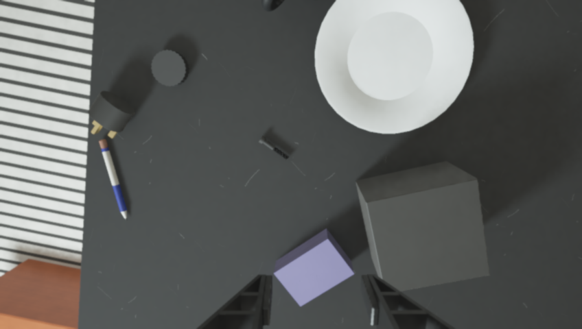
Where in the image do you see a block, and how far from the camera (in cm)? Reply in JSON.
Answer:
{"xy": [313, 267], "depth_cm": 40.8}

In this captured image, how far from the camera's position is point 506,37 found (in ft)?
1.201

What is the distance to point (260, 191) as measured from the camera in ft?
1.380

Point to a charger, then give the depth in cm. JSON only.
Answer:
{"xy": [110, 113], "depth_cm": 37.4}

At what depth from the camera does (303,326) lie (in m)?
0.462

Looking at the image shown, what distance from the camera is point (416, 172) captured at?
15.19 inches

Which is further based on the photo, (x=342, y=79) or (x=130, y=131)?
(x=130, y=131)

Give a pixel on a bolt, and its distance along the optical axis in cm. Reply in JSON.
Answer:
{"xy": [272, 147], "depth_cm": 39.9}

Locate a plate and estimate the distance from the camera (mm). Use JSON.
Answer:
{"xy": [393, 60], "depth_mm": 374}

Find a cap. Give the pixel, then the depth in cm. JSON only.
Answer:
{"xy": [169, 68], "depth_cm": 38.0}

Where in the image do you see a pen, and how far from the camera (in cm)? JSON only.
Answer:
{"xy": [113, 177], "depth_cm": 41.9}

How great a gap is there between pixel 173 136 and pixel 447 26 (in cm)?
32.9

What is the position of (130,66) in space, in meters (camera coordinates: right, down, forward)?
(-0.186, -0.114, 0.393)

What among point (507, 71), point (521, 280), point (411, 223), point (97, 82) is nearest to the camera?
point (411, 223)

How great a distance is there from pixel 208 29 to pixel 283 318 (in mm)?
378

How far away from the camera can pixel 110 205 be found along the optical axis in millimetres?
435

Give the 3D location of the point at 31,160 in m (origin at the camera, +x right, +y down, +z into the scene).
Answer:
(-1.082, -0.016, 1.422)

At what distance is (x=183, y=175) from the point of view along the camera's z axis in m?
0.421

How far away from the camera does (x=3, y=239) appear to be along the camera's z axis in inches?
59.66

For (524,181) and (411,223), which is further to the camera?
(524,181)

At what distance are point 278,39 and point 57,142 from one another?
1.391m

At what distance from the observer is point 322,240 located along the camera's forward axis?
404 mm

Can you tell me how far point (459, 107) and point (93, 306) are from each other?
1.769ft
